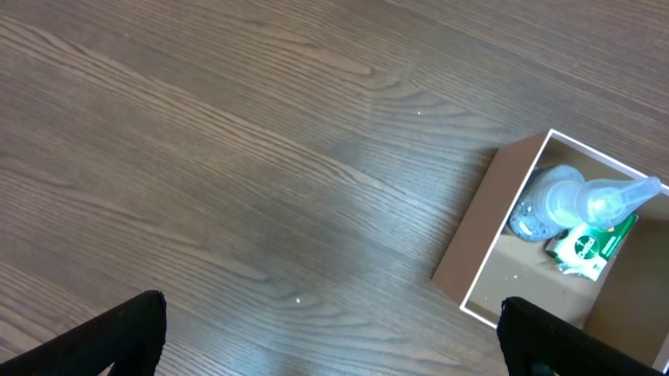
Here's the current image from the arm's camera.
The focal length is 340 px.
Relative to the gripper, the bottle at pixel (564, 198) is on the right.
Considering the packet at pixel (591, 242) and the container at pixel (476, 245), the one nearest the gripper tips turns out to be the container.
The fingertips would draw level with the bottle at pixel (564, 198) after a forward move of 17 centimetres.
